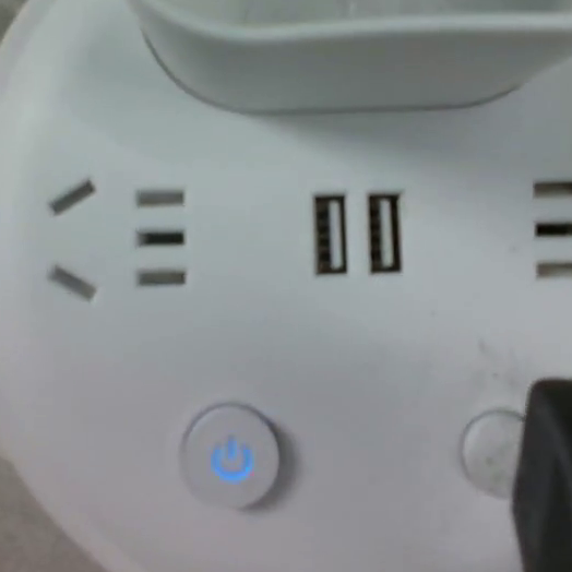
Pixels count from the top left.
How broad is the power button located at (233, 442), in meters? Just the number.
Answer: 0.015
